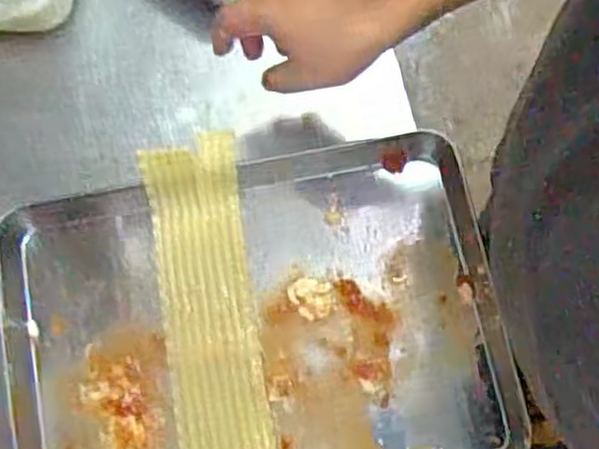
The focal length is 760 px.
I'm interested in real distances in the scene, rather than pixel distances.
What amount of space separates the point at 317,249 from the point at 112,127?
0.800ft

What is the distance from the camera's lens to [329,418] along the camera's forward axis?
0.626m

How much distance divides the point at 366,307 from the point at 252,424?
0.448 feet

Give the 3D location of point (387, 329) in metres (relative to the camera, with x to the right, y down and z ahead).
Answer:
(0.076, 0.090, 0.646)

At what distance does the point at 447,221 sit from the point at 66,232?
32.8cm

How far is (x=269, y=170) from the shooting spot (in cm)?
68.8

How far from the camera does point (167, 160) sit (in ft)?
2.196

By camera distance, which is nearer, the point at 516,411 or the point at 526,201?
the point at 526,201

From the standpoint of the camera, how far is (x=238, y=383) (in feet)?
2.096

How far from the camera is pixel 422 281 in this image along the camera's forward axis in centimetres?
65.3

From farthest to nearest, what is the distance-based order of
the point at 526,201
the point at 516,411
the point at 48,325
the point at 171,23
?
the point at 171,23 > the point at 48,325 > the point at 516,411 > the point at 526,201

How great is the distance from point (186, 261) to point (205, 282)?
2.4 cm

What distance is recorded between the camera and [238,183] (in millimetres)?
689

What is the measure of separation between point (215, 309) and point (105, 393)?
0.359ft

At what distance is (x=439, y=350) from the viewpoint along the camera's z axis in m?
0.635

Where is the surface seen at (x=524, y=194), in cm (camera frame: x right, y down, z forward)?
(12.2, -1.6, 40.1)

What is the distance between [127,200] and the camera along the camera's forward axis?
26.87 inches

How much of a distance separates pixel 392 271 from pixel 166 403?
0.218m

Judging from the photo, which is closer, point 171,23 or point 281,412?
point 281,412

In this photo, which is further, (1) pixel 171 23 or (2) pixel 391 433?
(1) pixel 171 23

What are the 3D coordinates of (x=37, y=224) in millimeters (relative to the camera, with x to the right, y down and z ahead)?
(-218, 1, 678)

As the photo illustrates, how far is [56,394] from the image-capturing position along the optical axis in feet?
2.108

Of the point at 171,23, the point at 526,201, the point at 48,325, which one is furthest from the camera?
the point at 171,23
